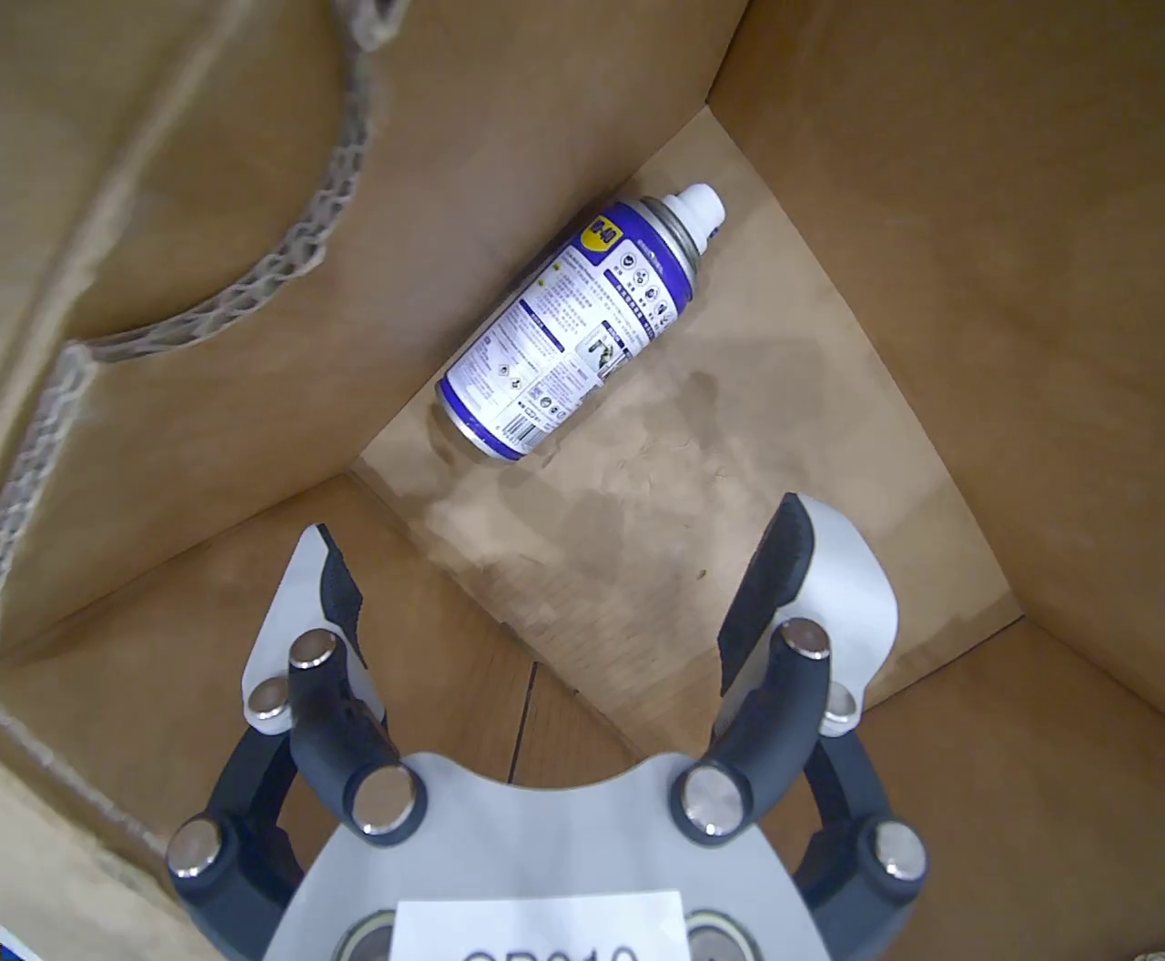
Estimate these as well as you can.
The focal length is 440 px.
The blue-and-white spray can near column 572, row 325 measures 48mm across.
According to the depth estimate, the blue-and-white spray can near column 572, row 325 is 148mm from the camera.
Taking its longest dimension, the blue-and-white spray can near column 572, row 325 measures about 126mm.
